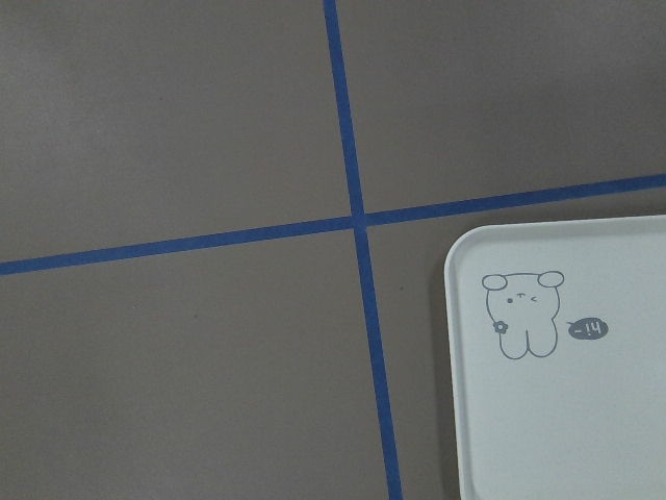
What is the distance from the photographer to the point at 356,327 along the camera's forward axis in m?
0.365

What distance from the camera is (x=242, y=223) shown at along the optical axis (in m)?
0.375

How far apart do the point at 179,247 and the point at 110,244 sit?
0.180 ft

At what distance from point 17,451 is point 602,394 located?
1.451ft

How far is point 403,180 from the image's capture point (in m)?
0.372

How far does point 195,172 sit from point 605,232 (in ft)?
1.031

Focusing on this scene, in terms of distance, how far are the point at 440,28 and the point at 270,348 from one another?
282 millimetres

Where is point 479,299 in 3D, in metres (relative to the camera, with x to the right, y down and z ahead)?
(0.108, 0.035, 0.360)

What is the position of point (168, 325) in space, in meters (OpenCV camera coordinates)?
(-0.127, 0.056, 0.372)

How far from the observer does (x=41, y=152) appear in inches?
15.21

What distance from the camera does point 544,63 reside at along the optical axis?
0.374 metres

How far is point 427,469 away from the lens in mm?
354

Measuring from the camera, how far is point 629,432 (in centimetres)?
34.7

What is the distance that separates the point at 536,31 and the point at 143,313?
0.375 meters

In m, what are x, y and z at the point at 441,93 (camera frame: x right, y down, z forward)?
(0.084, -0.124, 0.376)

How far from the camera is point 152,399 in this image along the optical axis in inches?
14.51

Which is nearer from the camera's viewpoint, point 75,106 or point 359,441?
point 359,441

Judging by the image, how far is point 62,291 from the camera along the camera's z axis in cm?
37.8

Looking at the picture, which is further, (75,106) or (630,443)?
(75,106)

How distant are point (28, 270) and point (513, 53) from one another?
0.416 metres

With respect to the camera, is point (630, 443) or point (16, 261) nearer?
point (630, 443)
